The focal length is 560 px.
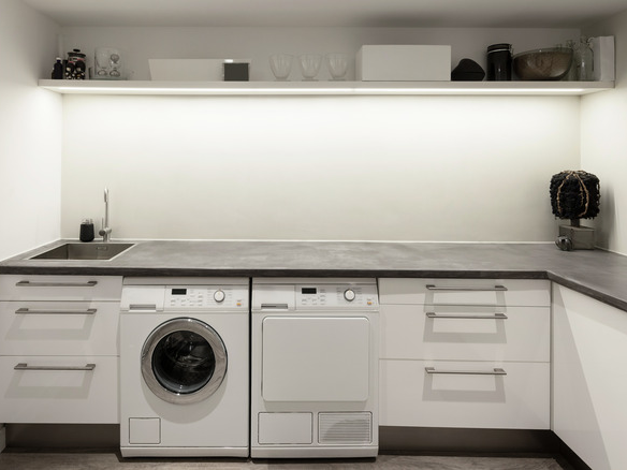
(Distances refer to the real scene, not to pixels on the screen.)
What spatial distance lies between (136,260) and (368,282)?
112 cm

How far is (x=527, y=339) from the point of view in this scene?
261 cm

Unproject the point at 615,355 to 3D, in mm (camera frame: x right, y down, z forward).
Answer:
(1104, 442, 2088)

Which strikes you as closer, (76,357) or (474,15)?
(76,357)

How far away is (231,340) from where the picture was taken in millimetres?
2528

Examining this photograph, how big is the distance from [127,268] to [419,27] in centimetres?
212

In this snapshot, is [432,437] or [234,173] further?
[234,173]

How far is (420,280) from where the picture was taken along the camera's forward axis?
8.51 ft

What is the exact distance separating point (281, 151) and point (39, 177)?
1358 mm

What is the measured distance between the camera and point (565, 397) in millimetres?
2494

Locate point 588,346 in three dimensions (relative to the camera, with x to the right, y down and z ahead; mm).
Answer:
(1105, 447, 2289)

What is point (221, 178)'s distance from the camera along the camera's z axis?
10.9 feet

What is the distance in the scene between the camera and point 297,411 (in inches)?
101

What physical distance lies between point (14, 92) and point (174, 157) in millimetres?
917

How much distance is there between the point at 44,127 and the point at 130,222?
71cm

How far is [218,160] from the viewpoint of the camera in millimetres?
3306

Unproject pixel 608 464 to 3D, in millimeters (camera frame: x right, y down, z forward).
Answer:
(1120, 872, 2171)

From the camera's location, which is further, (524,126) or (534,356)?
(524,126)

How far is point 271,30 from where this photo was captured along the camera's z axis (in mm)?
3225

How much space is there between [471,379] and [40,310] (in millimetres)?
2022

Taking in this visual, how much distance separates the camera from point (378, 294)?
2593 mm
